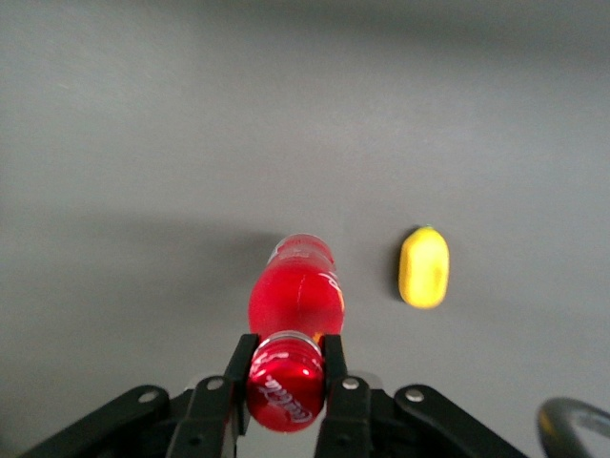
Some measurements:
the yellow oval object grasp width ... 5.0cm
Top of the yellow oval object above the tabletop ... 4.5cm
